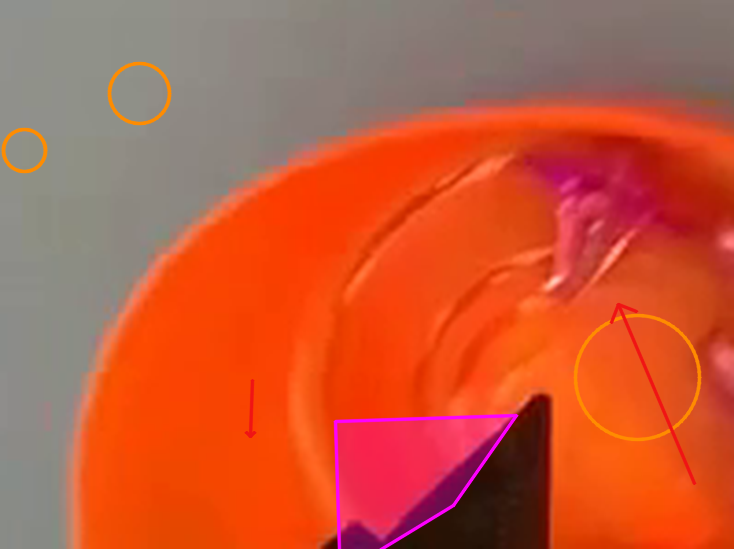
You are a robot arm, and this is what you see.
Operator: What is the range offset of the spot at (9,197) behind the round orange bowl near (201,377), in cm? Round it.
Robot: 3
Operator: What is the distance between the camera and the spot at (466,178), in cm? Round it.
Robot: 16
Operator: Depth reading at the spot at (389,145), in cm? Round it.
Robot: 13
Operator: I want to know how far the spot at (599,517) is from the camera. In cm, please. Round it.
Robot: 18
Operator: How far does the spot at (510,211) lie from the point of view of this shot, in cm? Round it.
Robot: 17
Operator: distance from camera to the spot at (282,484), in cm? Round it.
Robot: 18
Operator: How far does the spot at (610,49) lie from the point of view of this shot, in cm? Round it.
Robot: 16
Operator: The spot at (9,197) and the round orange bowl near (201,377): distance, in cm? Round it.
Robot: 5
